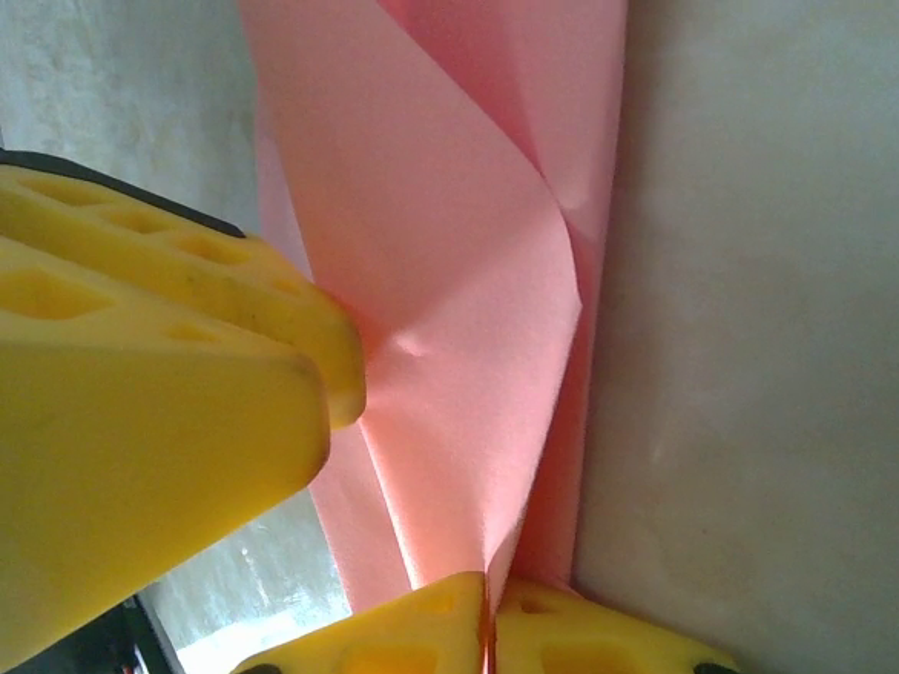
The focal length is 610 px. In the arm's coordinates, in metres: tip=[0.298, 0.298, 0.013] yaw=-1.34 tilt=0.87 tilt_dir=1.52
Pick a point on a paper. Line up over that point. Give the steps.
Paper: pixel (461, 306)
Spot straight below the gripper: (512, 594)
Gap right in the picture ~ -0.007 m
Gap up in the picture ~ 0.046 m
Picture right, in the arm's axes = (cos(yaw), sin(yaw)) = (cos(-1.34), sin(-1.34)) = (0.229, -0.973)
Picture up, in the arm's axes = (-sin(yaw), cos(yaw)) = (0.973, 0.229)
Move = gap right * picture right + gap up * picture up = -0.007 * (0.229, -0.973) + 0.046 * (0.973, 0.229) = (0.043, 0.017) m
New position = tip + move = (0.298, 0.298) + (0.043, 0.017) = (0.341, 0.315) m
Distance to move = sqrt(0.043**2 + 0.017**2) = 0.046 m
Lined up already (within 0.02 m)? 0.046 >= 0.02, so no
